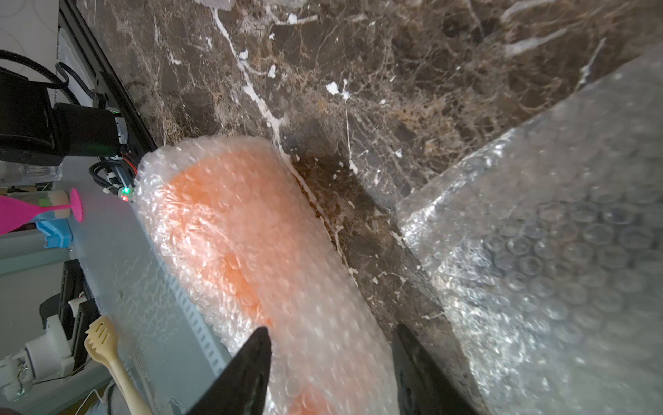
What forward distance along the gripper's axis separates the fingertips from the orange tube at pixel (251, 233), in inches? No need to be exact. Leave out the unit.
2
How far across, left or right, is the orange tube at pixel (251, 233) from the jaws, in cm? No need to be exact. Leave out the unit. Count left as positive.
5
